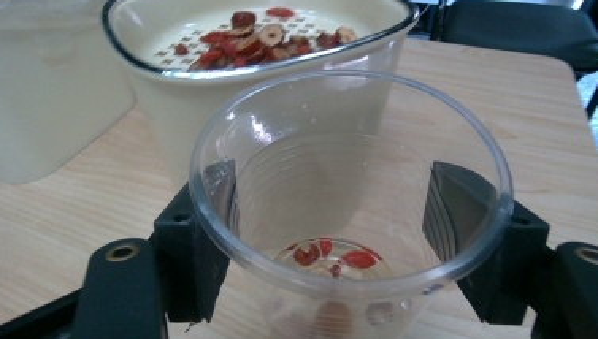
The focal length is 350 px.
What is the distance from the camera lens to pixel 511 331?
0.577 feet

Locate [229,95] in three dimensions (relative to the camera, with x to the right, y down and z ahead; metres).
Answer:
(-0.023, -0.024, 0.113)

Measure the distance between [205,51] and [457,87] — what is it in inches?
10.85

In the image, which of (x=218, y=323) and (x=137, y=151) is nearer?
(x=218, y=323)

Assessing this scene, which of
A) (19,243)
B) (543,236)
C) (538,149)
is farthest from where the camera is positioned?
(538,149)

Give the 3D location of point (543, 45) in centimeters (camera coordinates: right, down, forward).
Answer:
(57.9, -29.5, 81.4)

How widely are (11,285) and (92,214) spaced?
0.060 meters

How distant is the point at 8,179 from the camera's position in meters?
0.265

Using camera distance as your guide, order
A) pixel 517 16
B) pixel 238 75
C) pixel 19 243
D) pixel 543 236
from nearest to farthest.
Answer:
pixel 543 236 < pixel 238 75 < pixel 19 243 < pixel 517 16

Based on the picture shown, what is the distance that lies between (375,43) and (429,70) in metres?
0.289

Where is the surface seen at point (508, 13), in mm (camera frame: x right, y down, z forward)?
(589, -440, 966)

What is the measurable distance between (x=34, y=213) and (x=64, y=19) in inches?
5.64

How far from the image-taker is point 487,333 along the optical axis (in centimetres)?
17.5

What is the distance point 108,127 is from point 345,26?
0.780 feet

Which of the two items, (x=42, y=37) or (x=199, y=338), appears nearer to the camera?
(x=199, y=338)

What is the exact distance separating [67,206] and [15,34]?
12.0cm

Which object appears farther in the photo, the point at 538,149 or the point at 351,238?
the point at 538,149

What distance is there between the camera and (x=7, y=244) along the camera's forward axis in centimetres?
22.5

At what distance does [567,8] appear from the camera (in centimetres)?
97.9

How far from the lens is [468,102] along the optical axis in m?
0.340

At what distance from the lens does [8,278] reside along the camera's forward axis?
20.7 cm

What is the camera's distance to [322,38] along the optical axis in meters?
0.193

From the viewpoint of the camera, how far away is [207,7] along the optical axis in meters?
0.224
